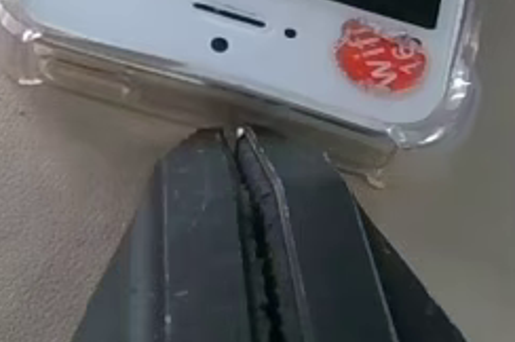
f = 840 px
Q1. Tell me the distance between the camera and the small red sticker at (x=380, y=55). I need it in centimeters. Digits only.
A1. 10.2

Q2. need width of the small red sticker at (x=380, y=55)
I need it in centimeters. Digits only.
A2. 1.1

